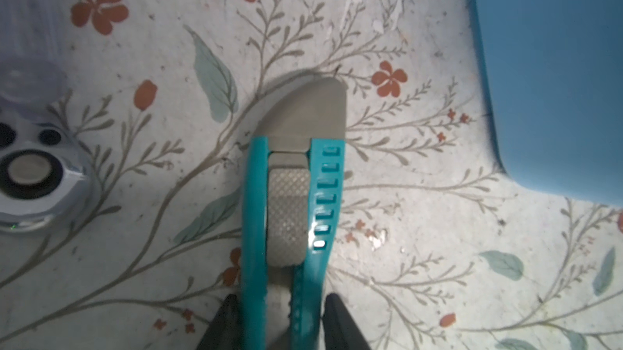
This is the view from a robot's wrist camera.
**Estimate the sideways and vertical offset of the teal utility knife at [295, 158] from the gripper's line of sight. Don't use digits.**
one centimetre right and five centimetres up

